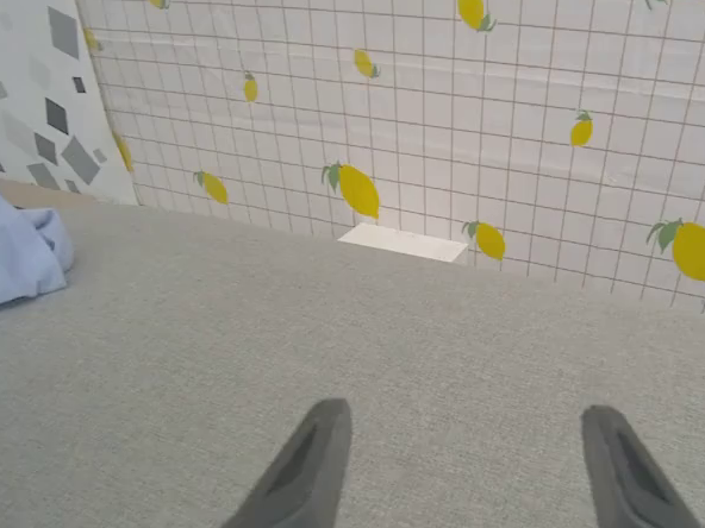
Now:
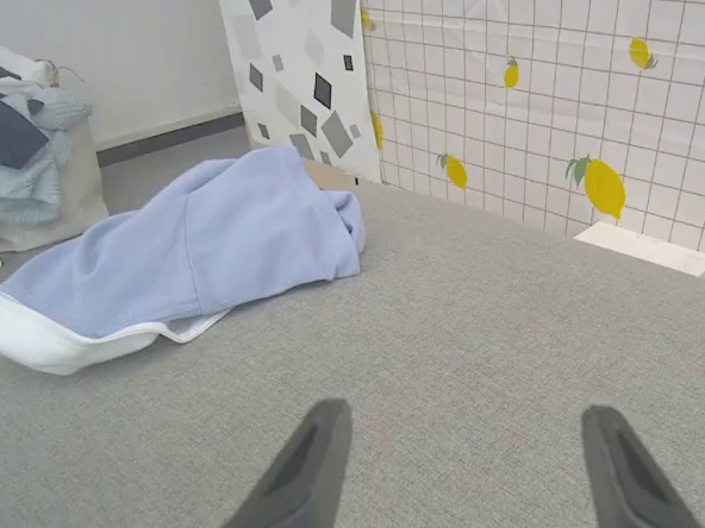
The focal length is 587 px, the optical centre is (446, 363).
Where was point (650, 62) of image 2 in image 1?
[375, 71]
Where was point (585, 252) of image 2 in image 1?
[316, 245]
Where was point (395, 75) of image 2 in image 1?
[133, 95]
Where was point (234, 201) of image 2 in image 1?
out of view
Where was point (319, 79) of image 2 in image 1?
[50, 103]
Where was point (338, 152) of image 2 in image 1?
[86, 179]
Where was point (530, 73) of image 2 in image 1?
[268, 86]
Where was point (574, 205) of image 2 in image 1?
[335, 209]
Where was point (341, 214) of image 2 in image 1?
[40, 231]
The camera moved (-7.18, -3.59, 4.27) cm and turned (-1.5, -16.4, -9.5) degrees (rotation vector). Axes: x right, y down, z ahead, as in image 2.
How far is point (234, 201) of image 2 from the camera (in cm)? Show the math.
Same point in image 1: out of view, so can't triangulate
Depth by eye: about 43.9 cm
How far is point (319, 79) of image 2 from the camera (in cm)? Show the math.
Same point in image 1: (50, 103)
Lens distortion: too large to triangulate
Depth by eye: about 133.2 cm
